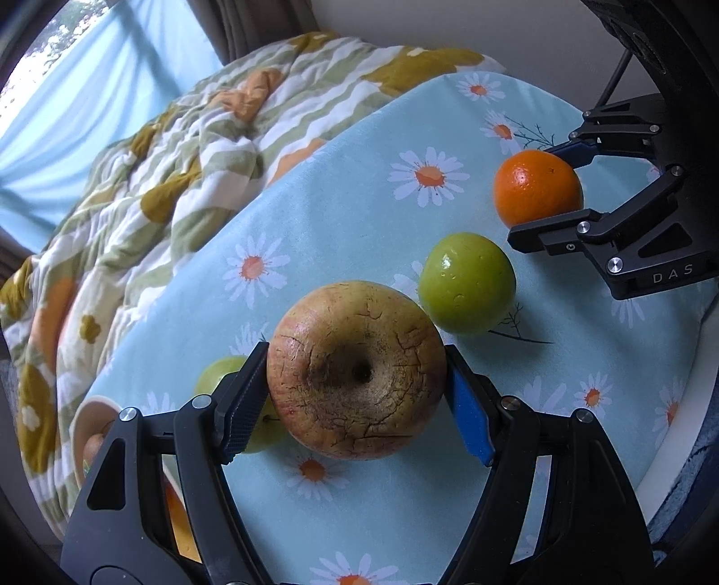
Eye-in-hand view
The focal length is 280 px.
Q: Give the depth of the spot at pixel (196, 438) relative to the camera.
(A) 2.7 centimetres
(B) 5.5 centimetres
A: B
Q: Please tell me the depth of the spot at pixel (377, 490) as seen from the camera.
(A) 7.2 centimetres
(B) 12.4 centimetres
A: B
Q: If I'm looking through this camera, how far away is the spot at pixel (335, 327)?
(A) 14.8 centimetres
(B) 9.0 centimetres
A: B
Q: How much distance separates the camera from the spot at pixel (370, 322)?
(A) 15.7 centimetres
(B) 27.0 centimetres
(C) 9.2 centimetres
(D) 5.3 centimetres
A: C
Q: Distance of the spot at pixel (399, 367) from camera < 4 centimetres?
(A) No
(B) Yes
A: A
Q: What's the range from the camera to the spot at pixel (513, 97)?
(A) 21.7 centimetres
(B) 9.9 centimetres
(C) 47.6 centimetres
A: A
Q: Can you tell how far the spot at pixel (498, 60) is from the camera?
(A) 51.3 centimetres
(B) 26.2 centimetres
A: A
